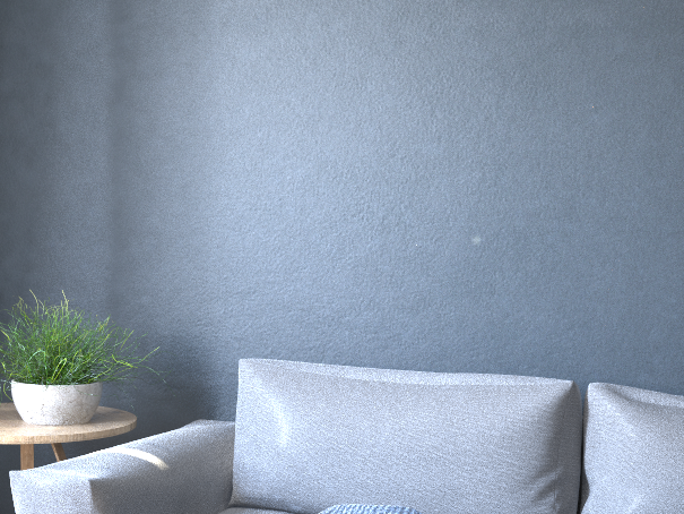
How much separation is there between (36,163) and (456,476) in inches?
64.7

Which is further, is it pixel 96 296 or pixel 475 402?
pixel 96 296

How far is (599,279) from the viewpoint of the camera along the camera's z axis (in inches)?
103

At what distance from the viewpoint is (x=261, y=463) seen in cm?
247

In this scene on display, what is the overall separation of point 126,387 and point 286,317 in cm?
56

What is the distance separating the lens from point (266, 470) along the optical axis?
246 cm

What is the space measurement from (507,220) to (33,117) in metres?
1.48

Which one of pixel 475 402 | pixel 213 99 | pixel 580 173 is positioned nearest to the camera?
pixel 475 402

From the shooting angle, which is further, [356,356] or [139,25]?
[139,25]

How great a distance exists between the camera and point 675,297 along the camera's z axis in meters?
2.57

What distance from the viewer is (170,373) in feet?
9.71

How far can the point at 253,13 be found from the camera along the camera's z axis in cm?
291

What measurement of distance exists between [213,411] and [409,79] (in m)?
1.10

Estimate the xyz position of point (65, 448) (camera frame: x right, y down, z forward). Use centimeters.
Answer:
(-86, 59, 306)

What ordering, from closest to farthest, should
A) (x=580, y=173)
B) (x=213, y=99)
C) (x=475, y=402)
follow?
(x=475, y=402) < (x=580, y=173) < (x=213, y=99)

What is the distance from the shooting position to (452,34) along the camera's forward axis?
9.01ft

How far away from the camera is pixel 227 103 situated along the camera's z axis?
2.92 meters

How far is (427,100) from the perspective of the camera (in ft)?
9.06

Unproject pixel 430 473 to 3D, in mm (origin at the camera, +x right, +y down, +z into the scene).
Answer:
(207, 508, 2329)

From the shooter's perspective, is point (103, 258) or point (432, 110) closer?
point (432, 110)

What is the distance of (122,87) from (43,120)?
11.2 inches

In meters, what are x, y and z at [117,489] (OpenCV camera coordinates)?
(-0.48, 0.49, 2.09)

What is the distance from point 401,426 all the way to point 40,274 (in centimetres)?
134
